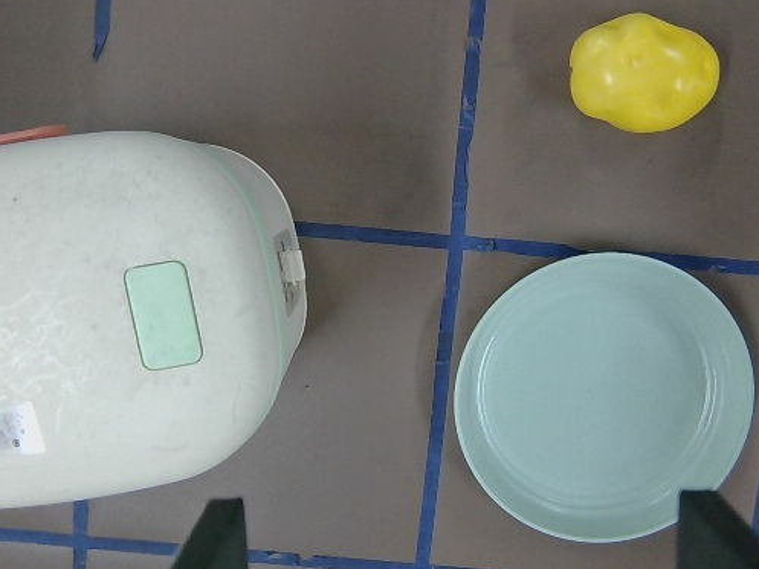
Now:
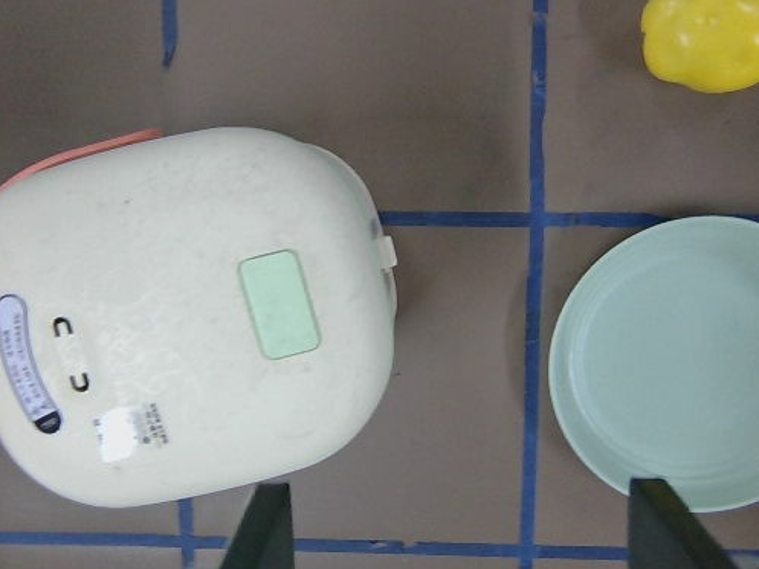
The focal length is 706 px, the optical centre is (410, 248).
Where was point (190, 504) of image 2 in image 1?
[86, 505]
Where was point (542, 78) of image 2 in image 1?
[471, 104]
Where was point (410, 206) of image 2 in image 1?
[330, 219]
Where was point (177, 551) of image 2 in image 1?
[69, 550]
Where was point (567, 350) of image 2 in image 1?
[475, 374]
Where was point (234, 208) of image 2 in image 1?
[124, 214]
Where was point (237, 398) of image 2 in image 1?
[114, 407]
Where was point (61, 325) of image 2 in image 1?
out of view
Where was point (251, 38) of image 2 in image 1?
[182, 37]
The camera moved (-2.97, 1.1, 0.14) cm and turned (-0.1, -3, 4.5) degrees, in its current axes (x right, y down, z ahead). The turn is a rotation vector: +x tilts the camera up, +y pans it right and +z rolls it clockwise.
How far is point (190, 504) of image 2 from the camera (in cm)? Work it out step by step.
Match in image 1: (86, 505)
Lens distortion: small
Corrected for the turn = (86, 505) rotated by (0.1, 3, -4.5) degrees = (150, 521)
Parallax in x = 150 - 190 = -40 px
Pixels from centre = 150 - 410 = -260 px
Depth = (focal length * move right - pixels from centre * move ahead) / parallax = (706 * (-2.97) - (-260) * 0.14) / (-40) = (-2096.82 - (-36.4)) / (-40) = -2060.42 / (-40) = 51.5 cm
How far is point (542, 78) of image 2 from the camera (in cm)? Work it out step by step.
Match in image 1: (471, 104)
Lens distortion: small
Corrected for the turn = (471, 104) rotated by (0.1, 3, -4.5) degrees = (497, 96)
Parallax in x = 497 - 542 = -45 px
Pixels from centre = 497 - 410 = 87 px
Depth = (focal length * move right - pixels from centre * move ahead) / parallax = (706 * (-2.97) - 87 * 0.14) / (-45) = (-2096.82 - 12.18) / (-45) = -2109 / (-45) = 46.9 cm
